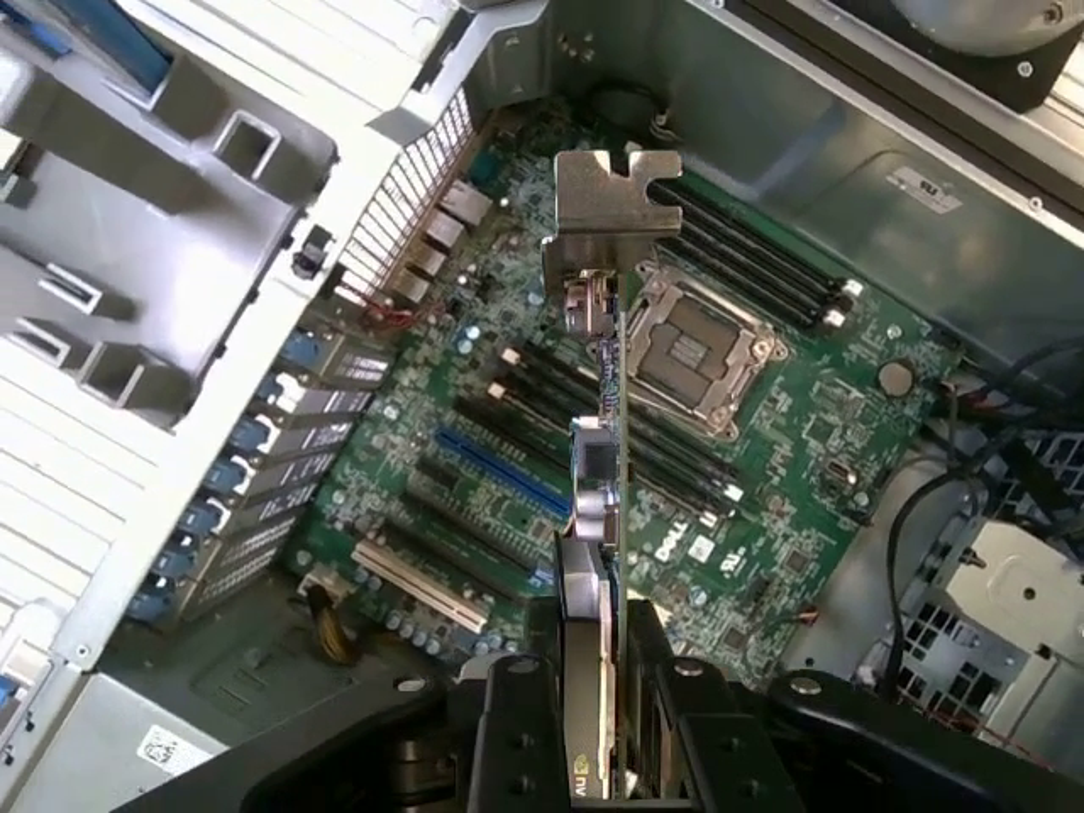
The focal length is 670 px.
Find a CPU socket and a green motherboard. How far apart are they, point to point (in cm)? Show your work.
CPU socket: pixel (698, 348), depth ≈ 38.9 cm
Green motherboard: pixel (446, 492), depth ≈ 39.1 cm
Gap across the image ≈ 16.9 cm
Depth gap = 39.1 - 38.9 = 0.2 cm
Distance = √(gap across the image² + depth gap²) = √(16.9² + 0.2²) = 16.9 cm
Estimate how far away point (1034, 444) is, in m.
0.392
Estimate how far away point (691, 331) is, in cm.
38.8
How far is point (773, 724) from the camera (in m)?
0.109
